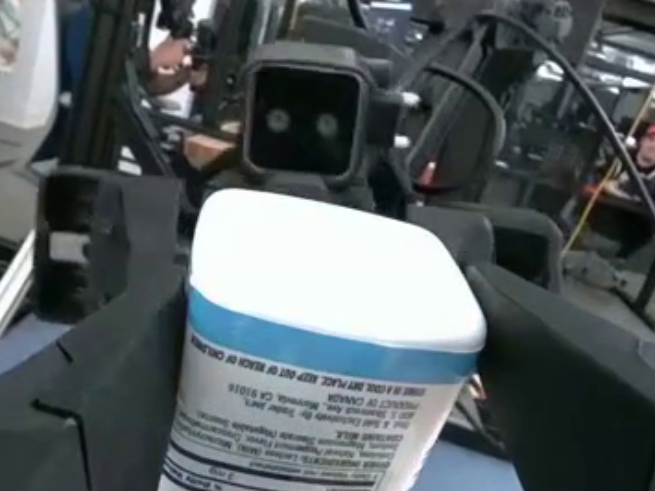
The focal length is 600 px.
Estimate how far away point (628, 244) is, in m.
3.695
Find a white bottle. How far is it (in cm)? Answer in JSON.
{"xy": [336, 325], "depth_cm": 8.5}
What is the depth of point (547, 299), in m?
0.090
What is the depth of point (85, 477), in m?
0.062
